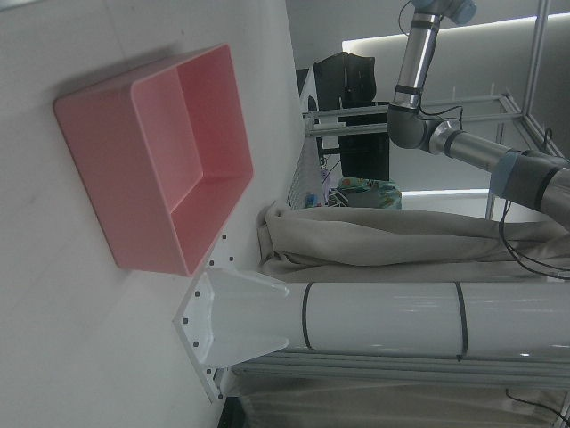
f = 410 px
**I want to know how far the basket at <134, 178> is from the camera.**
~45.1 cm

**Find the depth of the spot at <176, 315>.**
~67.0 cm

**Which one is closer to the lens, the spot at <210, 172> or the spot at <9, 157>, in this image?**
the spot at <9, 157>

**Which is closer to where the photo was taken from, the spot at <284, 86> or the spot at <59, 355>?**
the spot at <59, 355>

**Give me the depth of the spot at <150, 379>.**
~59.2 cm

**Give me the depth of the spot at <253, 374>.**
~91.3 cm

